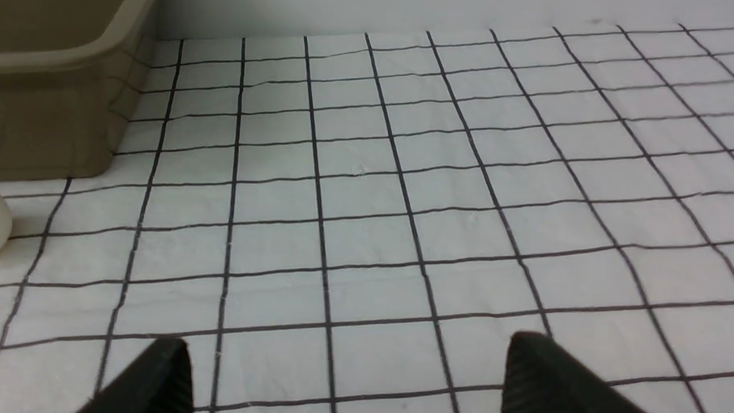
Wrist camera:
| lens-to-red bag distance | no red bag visible |
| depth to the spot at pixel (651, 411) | 28.8 cm |
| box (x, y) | (113, 40) |
